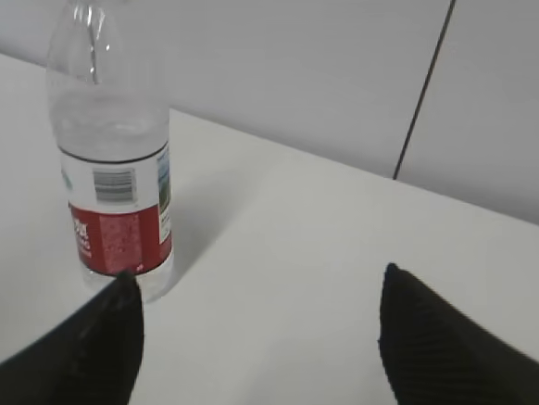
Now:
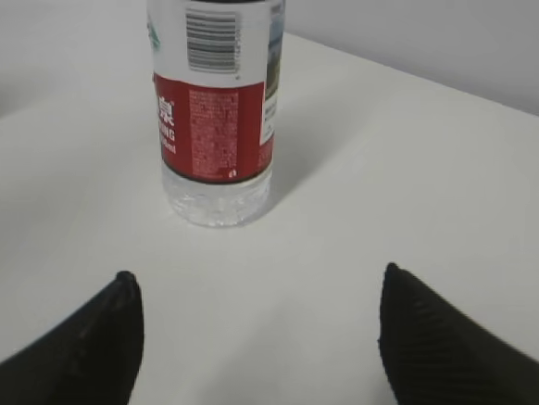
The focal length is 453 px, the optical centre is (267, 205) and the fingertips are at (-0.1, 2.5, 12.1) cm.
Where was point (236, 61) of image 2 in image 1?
[134, 195]
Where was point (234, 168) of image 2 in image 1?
[141, 263]
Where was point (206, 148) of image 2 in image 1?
[115, 253]
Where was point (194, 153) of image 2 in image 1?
[107, 257]
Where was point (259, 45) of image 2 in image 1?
[151, 183]
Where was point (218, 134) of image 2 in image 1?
[124, 243]
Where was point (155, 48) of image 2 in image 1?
[68, 187]
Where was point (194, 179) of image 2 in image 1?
[109, 274]
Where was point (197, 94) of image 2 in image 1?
[106, 218]
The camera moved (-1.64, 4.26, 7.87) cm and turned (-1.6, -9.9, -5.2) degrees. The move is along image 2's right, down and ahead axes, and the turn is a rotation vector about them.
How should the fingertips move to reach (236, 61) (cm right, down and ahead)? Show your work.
Same point in image 1: (134, 195)
Lens distortion: small
Corrected for the turn = (134, 195) rotated by (1.6, 9.9, 5.2) degrees = (217, 175)
Parallax in y = 175 - 61 = 114 px
Pixels from centre = 175 - 205 = -30 px
Depth = (focal length * move down - pixels from centre * move ahead) / parallax = (453 * 4.26 - (-30) * 7.87) / 114 = (1929.78 - (-236.1)) / 114 = 2165.88 / 114 = 19.0 cm
Right of the camera = (x - centre x) * depth / focal length = (236 - 267) * 19.0 / 453 = -1.3 cm
Down from the camera = (y - centre y) * depth / focal length = (61 - 205) * 19.0 / 453 = -6.0 cm
From the fingertips = (right, down, depth) - fingertips = (-1.3, -6.0, 19.0) - (-0.1, 2.5, 12.1) = (-1.2, -8.5, 6.9) cm
Between the fingers? no
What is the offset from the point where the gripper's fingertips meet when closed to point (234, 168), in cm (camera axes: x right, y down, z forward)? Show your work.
Same point in image 1: (141, 263)
Lens distortion: small
Corrected for the turn = (141, 263) rotated by (1.6, 9.9, 5.2) degrees = (218, 241)
Parallax in y = 241 - 168 = 73 px
Pixels from centre = 241 - 205 = 36 px
Depth = (focal length * move down - pixels from centre * move ahead) / parallax = (453 * 4.26 - 36 * 7.87) / 73 = (1929.78 - 283.32) / 73 = 1646.46 / 73 = 22.6 cm
Right of the camera = (x - centre x) * depth / focal length = (234 - 267) * 22.6 / 453 = -1.6 cm
Down from the camera = (y - centre y) * depth / focal length = (168 - 205) * 22.6 / 453 = -1.8 cm
From the fingertips = (right, down, depth) - fingertips = (-1.6, -1.8, 22.6) - (-0.1, 2.5, 12.1) = (-1.5, -4.3, 10.5) cm
Between the fingers? no
